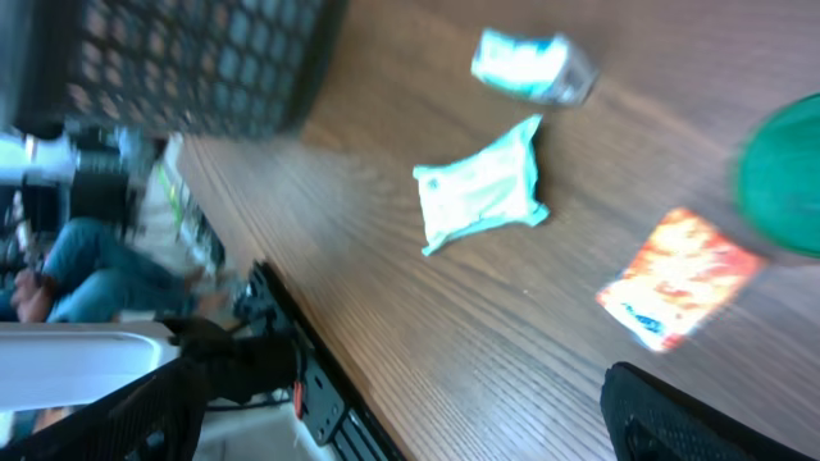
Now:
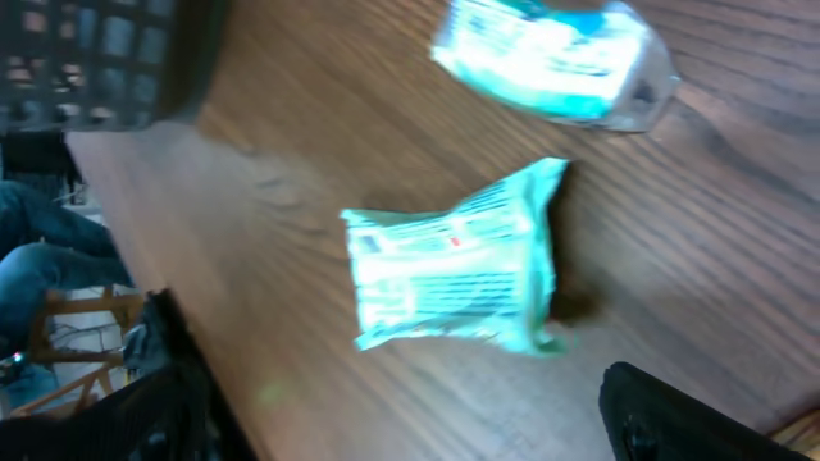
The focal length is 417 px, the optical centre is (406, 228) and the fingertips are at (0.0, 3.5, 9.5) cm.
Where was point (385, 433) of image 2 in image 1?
[440, 315]
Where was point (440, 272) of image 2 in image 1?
[475, 188]
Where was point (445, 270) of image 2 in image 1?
[478, 186]
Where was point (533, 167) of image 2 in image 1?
[523, 122]
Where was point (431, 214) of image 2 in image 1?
[468, 156]
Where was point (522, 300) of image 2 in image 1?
[521, 187]
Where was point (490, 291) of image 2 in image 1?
[503, 188]
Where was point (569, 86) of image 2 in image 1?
[534, 76]
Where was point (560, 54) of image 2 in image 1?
[531, 60]
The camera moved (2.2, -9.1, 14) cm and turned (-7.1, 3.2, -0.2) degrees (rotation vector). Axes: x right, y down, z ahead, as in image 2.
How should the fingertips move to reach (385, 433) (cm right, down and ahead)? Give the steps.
In image 1: (440, 315)
Lens distortion: small
Without the rotation = (440, 315) rotated by (7.1, -3.2, 0.2) degrees = (416, 262)
Parallax in y = 262 - 433 = -171 px
Pixels from centre = 262 - 228 = 34 px
Depth = (focal length * move down - pixels from centre * move ahead) / parallax = (417 * (-9.1) - 34 * 14) / (-171) = (-3794.7 - 476) / (-171) = -4270.7 / (-171) = 25.0 cm
Right of the camera = (x - centre x) * depth / focal length = (385 - 406) * 25.0 / 417 = -1.3 cm
Down from the camera = (y - centre y) * depth / focal length = (433 - 228) * 25.0 / 417 = 12.3 cm
Offset = (right, down, depth) - fingertips = (-1.3, 12.3, 25.0) - (0.0, 3.5, 9.5) = (-1.3, 8.8, 15.5) cm
Would the fingertips close on that exact spot? no
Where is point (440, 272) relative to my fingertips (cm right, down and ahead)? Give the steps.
In image 1: (475, 188)
Lens distortion: small
Without the rotation = (475, 188) rotated by (7.1, -3.2, 0.2) degrees = (453, 136)
Parallax in y = 136 - 272 = -136 px
Pixels from centre = 136 - 228 = -92 px
Depth = (focal length * move down - pixels from centre * move ahead) / parallax = (417 * (-9.1) - (-92) * 14) / (-136) = (-3794.7 - (-1288)) / (-136) = -2506.7 / (-136) = 18.4 cm
Right of the camera = (x - centre x) * depth / focal length = (440 - 406) * 18.4 / 417 = 1.5 cm
Down from the camera = (y - centre y) * depth / focal length = (272 - 228) * 18.4 / 417 = 1.9 cm
Offset = (right, down, depth) - fingertips = (1.5, 1.9, 18.4) - (0.0, 3.5, 9.5) = (1.5, -1.6, 8.9) cm
Would the fingertips close on that exact spot? no
